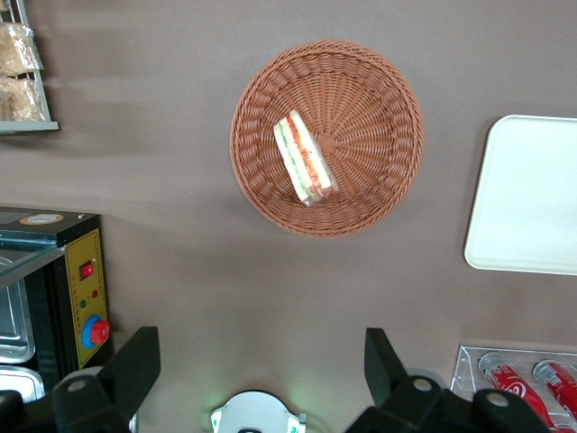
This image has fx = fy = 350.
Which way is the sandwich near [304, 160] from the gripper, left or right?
Right.
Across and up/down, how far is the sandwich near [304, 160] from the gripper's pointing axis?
The gripper should go 33 mm to the right and 82 mm up.
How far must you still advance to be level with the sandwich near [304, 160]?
354 mm along the approach axis.
